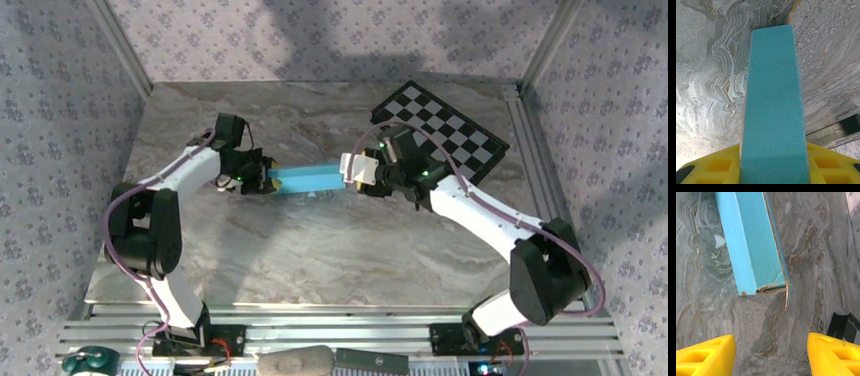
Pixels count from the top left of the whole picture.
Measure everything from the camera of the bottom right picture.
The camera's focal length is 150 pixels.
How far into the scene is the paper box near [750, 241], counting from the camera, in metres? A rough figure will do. 0.12 metres
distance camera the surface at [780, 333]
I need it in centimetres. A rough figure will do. 27 centimetres
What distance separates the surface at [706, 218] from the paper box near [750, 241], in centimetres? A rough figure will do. 15 centimetres
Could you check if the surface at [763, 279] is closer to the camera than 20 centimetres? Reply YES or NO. YES
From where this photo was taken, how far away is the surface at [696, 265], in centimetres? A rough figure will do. 21 centimetres
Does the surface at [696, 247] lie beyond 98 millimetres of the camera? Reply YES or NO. YES
